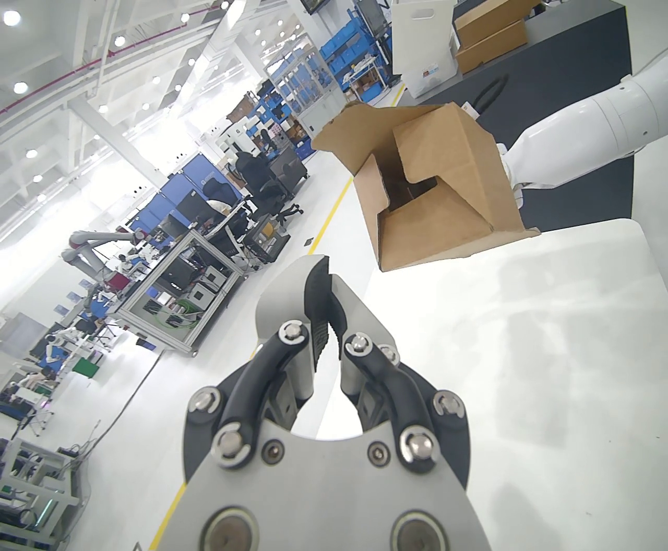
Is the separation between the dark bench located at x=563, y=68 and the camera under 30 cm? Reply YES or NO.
NO

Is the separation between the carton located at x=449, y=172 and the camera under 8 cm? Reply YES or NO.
NO

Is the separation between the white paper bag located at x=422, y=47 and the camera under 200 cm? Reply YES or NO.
YES

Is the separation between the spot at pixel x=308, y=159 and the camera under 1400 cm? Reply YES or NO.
YES

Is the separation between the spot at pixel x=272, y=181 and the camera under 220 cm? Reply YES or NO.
NO

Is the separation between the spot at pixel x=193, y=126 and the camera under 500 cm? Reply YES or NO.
NO

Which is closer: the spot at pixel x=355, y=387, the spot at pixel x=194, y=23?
Comparing the spot at pixel x=355, y=387 with the spot at pixel x=194, y=23, the nearer to the camera is the spot at pixel x=355, y=387.

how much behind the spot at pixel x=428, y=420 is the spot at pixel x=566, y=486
The distance from the camera to the spot at pixel x=566, y=486 minus the distance to the spot at pixel x=428, y=420 comes out to 21.8 cm.

